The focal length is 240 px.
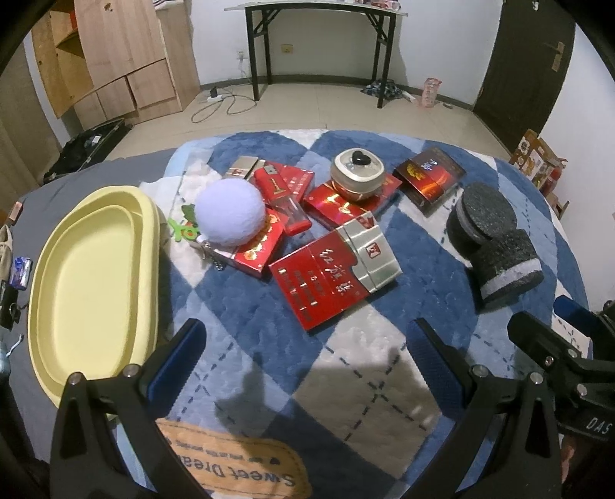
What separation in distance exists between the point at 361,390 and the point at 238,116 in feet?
5.073

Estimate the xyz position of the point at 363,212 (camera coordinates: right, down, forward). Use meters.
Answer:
(0.050, -0.036, 0.193)

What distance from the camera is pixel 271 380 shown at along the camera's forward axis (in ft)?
0.510

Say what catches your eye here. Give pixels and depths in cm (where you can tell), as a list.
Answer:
- black folding table (322, 4)
- dark door (534, 58)
- round cream jar (358, 175): 17.4 cm
- dark box (429, 179): 20.7 cm
- blue checked blanket (346, 384): 15.3 cm
- yellow oval tray (88, 284)

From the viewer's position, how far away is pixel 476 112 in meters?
1.471

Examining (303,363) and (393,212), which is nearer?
(303,363)

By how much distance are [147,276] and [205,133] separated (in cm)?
134.0

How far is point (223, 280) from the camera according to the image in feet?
0.627

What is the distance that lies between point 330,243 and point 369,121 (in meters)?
1.398

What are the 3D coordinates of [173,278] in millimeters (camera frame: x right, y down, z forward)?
(-122, 22, 191)

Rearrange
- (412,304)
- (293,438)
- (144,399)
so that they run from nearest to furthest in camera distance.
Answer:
1. (144,399)
2. (293,438)
3. (412,304)

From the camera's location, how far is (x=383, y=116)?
1.264m

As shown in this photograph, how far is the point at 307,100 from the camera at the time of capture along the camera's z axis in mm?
1354

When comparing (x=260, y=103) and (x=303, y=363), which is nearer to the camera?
(x=303, y=363)

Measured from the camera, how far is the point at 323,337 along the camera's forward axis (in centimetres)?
17.0

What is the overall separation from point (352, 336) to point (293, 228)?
95 mm

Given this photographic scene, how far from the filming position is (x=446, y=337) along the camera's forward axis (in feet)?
0.530

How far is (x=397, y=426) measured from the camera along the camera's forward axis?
0.437 ft
